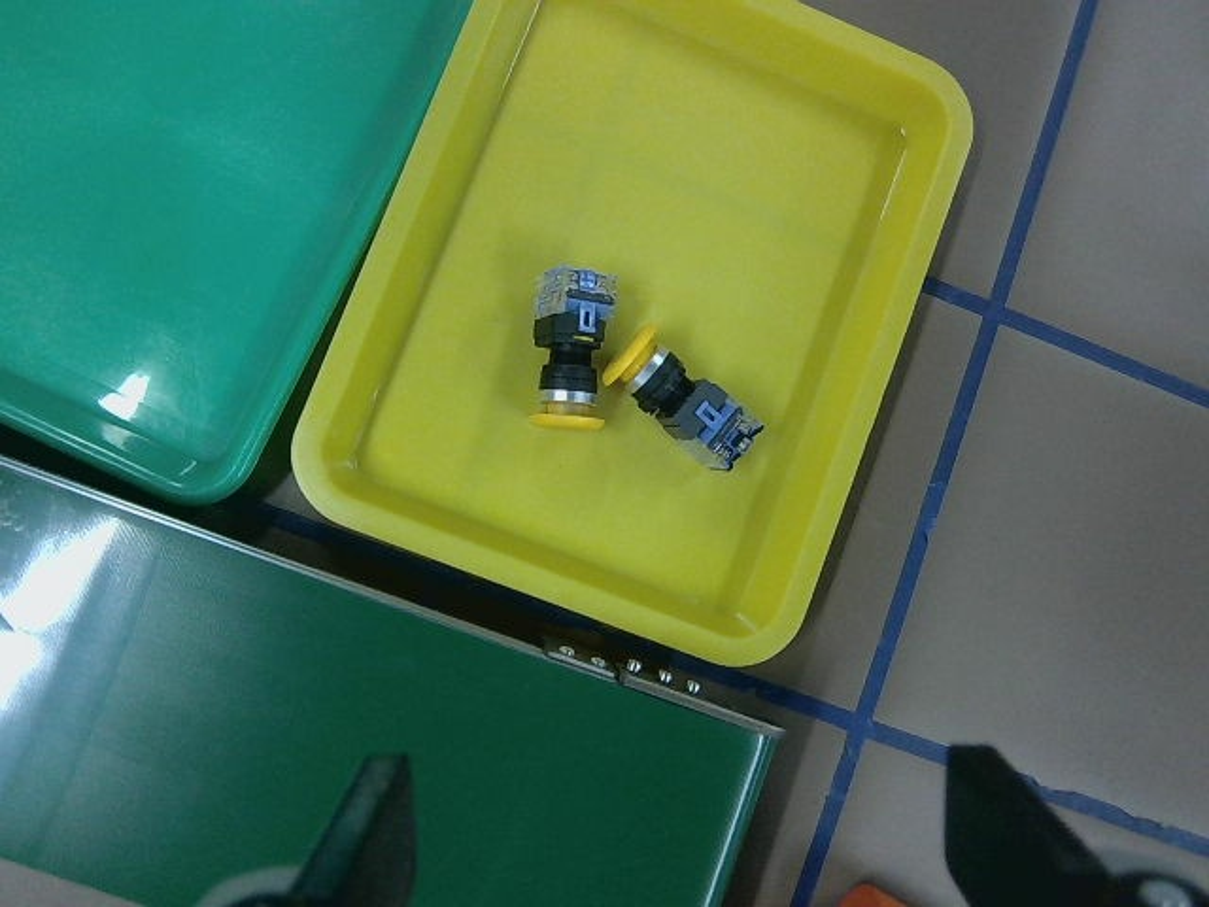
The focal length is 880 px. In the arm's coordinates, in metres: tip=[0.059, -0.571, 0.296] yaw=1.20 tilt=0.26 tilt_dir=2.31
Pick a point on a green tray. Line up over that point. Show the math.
Green tray: pixel (203, 152)
Spot straight below the gripper: (574, 638)
Gap right in the image ≈ -0.184 m
Gap up in the image ≈ 0.249 m
Image right, in the arm's axes = (cos(yaw), sin(yaw)) = (cos(1.20), sin(1.20)) = (0.362, 0.932)
Image up, in the arm's axes = (-sin(yaw), cos(yaw)) = (-0.932, 0.362)
Move = gap right × image right + gap up × image up = -0.184 × (0.362, 0.932) + 0.249 × (-0.932, 0.362) = (-0.299, -0.081) m
Goal = tip + move = (0.059, -0.571) + (-0.299, -0.081) = (-0.240, -0.652) m
Length of the move = √((-0.299)² + (-0.081)²) = 0.310 m
Already lined up (within 0.02 m)? 0.310 ≥ 0.02, so no
